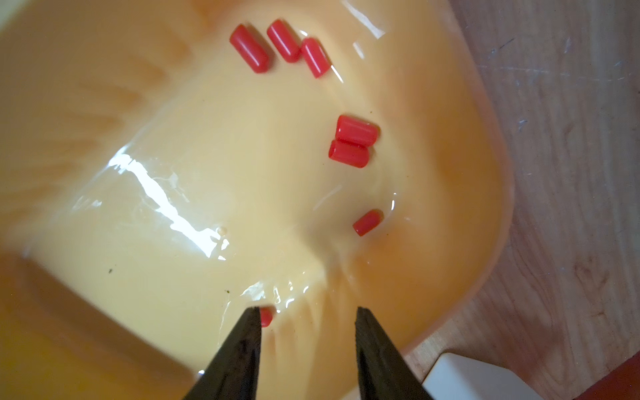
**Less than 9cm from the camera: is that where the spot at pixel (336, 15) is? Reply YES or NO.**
NO

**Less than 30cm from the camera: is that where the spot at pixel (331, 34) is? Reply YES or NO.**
YES

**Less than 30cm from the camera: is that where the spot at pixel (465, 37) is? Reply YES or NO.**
YES

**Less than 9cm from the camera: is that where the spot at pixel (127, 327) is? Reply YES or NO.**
NO

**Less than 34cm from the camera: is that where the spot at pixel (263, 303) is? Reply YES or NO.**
YES

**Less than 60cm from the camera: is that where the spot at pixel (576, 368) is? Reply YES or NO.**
YES

